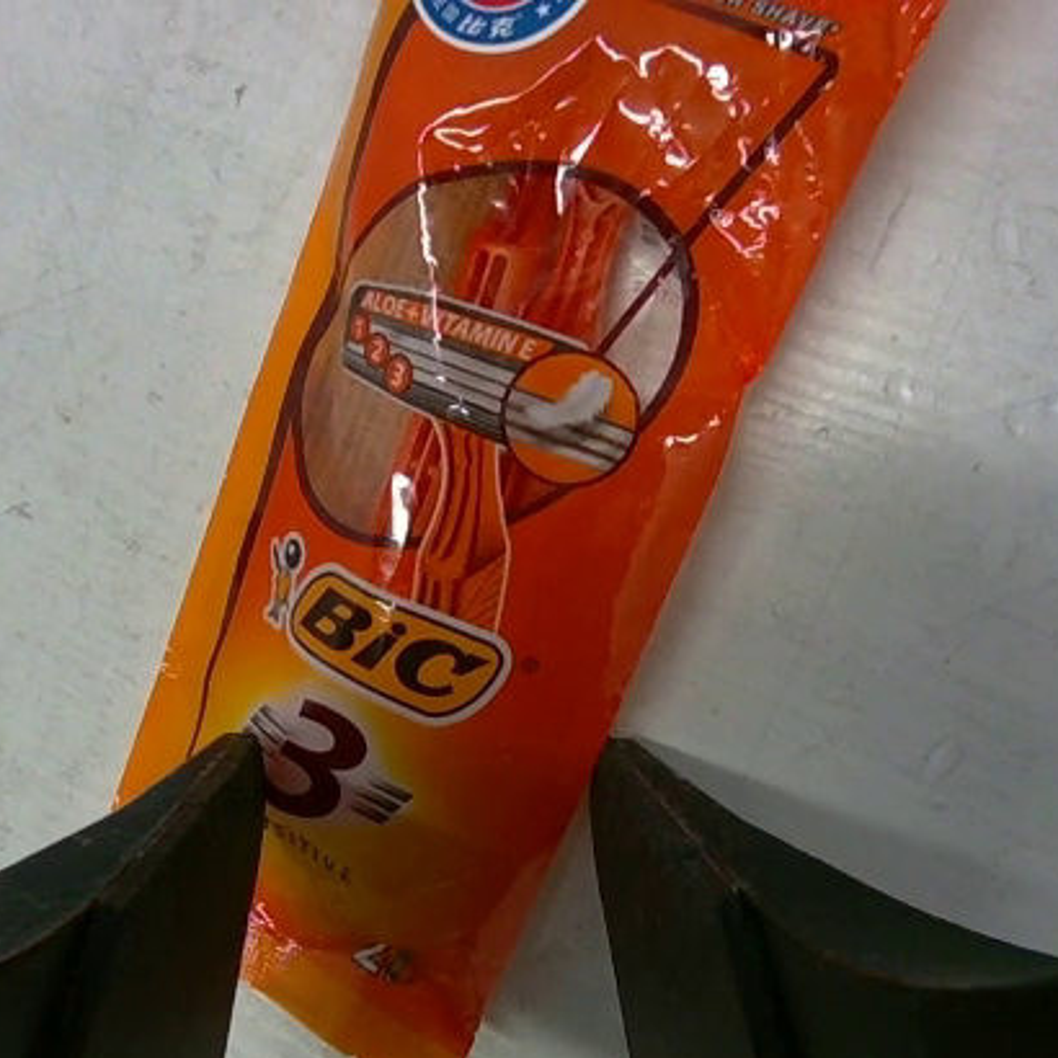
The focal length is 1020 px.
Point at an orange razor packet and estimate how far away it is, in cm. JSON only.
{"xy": [579, 205], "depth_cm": 11.9}
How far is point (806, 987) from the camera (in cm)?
6.2
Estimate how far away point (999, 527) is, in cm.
13.1
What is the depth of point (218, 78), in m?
0.160
